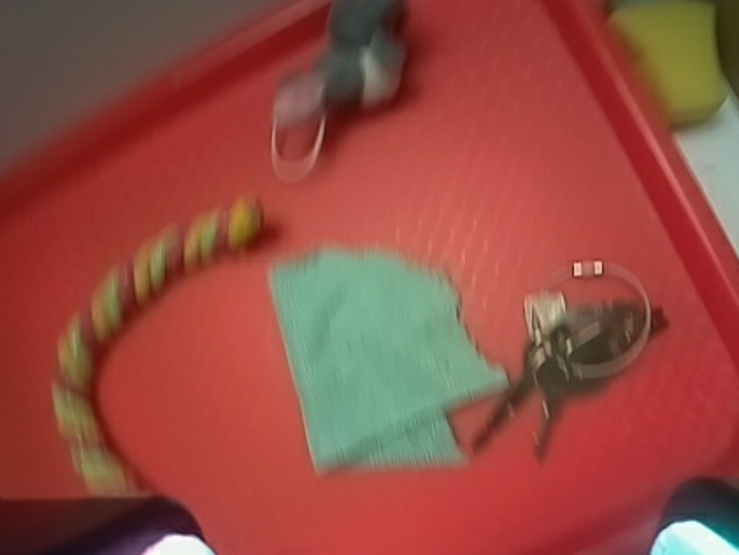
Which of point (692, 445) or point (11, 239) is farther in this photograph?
point (11, 239)

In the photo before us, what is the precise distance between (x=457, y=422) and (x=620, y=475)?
0.251 feet

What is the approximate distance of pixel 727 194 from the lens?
0.828ft

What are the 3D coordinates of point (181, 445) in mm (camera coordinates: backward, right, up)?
(-290, -95, -84)

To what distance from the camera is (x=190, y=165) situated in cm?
31.2

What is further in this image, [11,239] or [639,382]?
[11,239]

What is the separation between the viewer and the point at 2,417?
0.316 m

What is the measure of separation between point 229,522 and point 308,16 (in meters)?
0.256

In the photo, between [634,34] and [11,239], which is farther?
[11,239]

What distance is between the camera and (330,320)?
11.02 inches

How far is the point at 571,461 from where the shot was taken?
249mm

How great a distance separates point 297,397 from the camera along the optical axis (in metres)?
0.281

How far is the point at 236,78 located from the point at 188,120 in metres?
0.033

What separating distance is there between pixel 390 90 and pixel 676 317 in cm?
16.9

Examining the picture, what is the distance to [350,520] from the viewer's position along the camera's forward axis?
0.266 m

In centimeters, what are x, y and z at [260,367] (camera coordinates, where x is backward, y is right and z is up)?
(-28.7, -5.4, -4.4)

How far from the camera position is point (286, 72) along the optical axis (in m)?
0.309

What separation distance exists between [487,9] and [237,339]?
0.675 feet

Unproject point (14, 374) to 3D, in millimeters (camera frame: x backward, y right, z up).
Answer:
(-317, -195, -52)

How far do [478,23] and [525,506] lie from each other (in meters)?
0.234

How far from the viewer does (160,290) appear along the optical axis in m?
0.304
